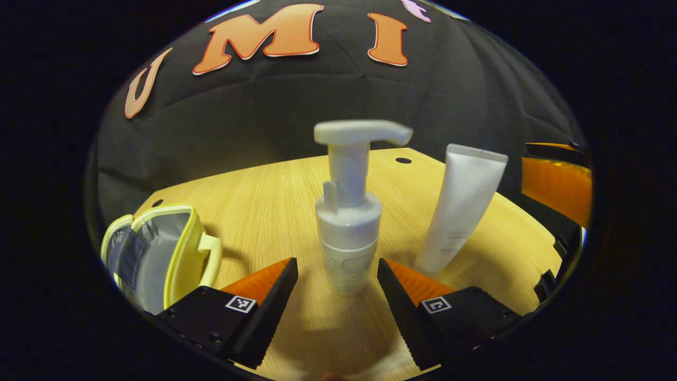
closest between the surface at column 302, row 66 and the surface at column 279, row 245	The surface at column 279, row 245
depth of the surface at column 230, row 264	20 cm
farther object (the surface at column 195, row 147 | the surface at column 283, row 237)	The surface at column 195, row 147
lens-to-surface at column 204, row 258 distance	18 cm
